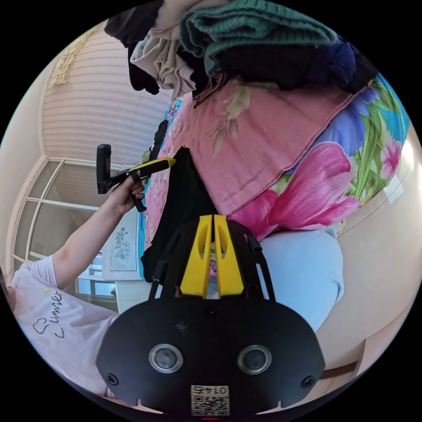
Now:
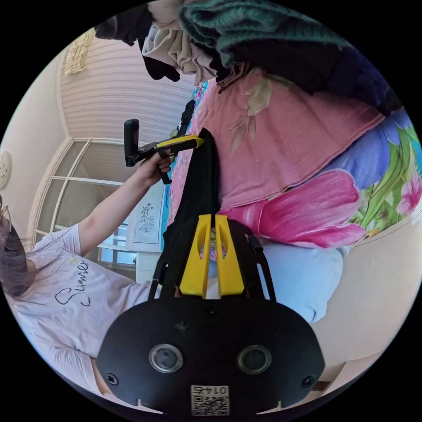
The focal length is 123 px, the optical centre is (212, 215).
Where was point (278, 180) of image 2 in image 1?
[272, 167]
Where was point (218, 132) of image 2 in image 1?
[196, 141]
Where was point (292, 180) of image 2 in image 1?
[284, 165]
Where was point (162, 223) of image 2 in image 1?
[139, 248]
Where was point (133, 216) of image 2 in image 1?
[108, 243]
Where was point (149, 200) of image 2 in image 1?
[123, 225]
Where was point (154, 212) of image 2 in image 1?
[129, 237]
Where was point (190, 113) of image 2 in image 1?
[163, 132]
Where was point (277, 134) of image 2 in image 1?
[261, 128]
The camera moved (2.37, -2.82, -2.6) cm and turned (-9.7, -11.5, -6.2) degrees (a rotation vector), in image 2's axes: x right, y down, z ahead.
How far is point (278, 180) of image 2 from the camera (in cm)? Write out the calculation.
In image 1: (272, 167)
Lens distortion: too large to triangulate
Depth by eye ≈ 13.9 cm
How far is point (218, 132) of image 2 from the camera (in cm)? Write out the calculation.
In image 1: (196, 141)
Lens distortion: too large to triangulate
Depth by eye ≈ 29.1 cm
